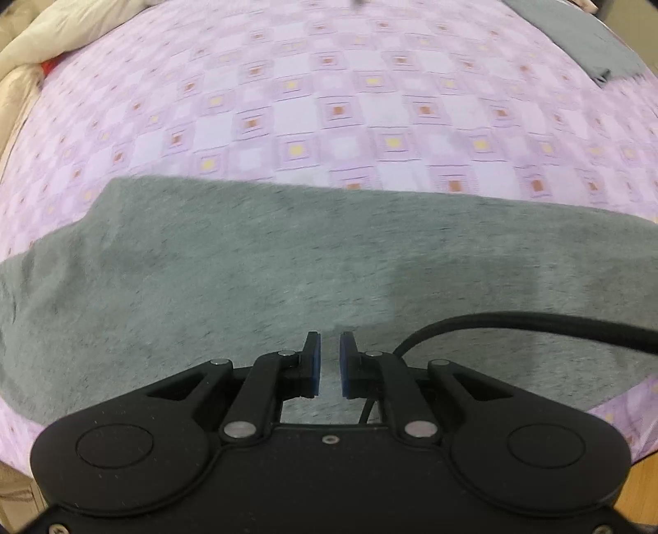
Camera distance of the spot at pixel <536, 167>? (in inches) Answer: Approx. 8.8 inches.
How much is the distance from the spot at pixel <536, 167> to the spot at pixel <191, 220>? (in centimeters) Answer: Approx. 29.5 centimeters.
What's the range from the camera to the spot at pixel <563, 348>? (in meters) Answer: Approx. 0.169 meters.
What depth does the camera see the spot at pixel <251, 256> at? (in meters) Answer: Approx. 0.200 meters.
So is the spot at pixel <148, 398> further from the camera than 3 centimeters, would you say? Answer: Yes.
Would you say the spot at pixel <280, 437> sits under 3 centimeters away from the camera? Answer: No.
